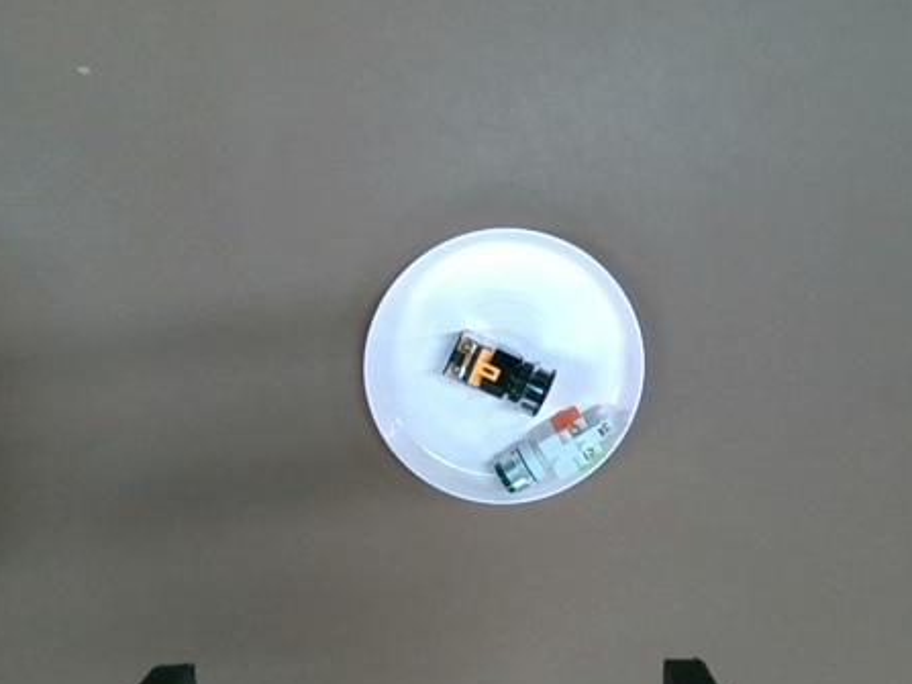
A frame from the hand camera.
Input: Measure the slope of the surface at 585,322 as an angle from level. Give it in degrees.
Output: Around 5°
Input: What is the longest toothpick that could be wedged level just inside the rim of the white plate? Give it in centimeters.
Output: Around 18 cm
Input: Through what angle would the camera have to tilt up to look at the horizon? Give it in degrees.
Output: Around 81°
